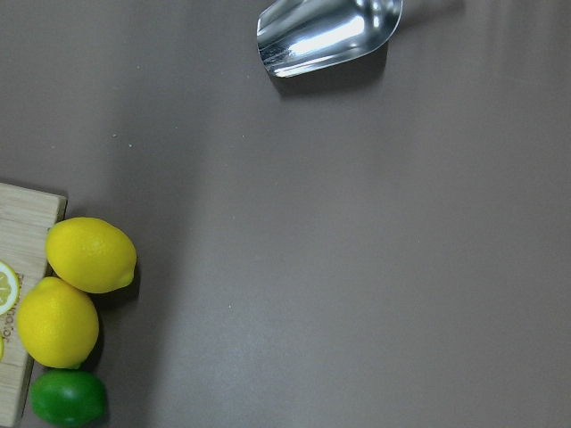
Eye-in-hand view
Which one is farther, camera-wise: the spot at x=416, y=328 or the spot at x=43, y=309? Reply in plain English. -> Of the spot at x=416, y=328 and the spot at x=43, y=309, the one with the larger depth is the spot at x=416, y=328.
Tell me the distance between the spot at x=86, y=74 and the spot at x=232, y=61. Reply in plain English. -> The distance of the spot at x=86, y=74 from the spot at x=232, y=61 is about 6.0 in.
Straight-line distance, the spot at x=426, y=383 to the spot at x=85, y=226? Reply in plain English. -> The distance from the spot at x=426, y=383 to the spot at x=85, y=226 is 15.1 in.
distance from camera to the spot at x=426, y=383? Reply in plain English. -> In camera coordinates, the spot at x=426, y=383 has a depth of 17.5 in.
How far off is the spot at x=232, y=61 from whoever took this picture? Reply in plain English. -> From the lens, the spot at x=232, y=61 is about 17.3 in away.
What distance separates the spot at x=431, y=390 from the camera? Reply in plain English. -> Relative to the camera, the spot at x=431, y=390 sits at a depth of 17.5 in.
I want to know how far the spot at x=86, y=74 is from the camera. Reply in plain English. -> From the lens, the spot at x=86, y=74 is about 17.1 in away.
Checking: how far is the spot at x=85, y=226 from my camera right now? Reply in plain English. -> From where the picture was taken, the spot at x=85, y=226 is about 15.2 in away.
